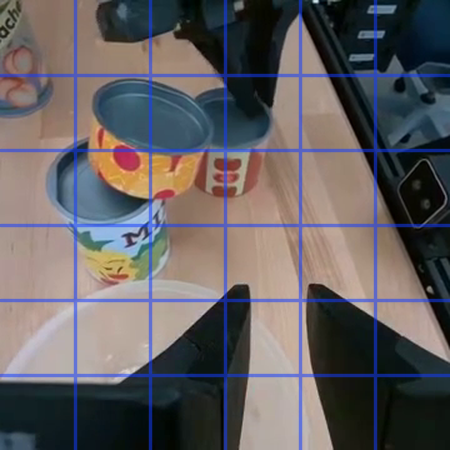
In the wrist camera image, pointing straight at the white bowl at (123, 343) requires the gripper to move down.
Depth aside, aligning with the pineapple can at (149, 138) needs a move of 57mm to the left and 28mm up.
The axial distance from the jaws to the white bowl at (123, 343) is 115mm.
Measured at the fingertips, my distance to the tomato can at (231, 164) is 199mm.
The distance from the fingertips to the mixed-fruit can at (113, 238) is 141mm.
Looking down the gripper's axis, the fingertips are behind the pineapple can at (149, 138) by 118mm.
